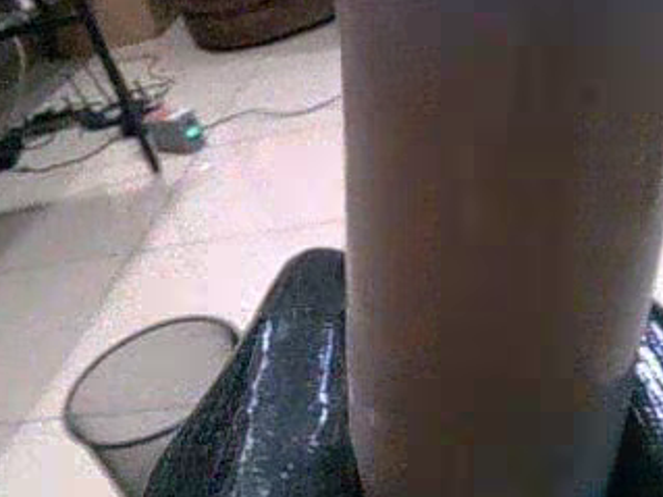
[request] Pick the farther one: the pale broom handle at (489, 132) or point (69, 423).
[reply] Point (69, 423).
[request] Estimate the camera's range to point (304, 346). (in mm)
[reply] 68 mm.
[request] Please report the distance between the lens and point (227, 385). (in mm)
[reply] 74 mm.
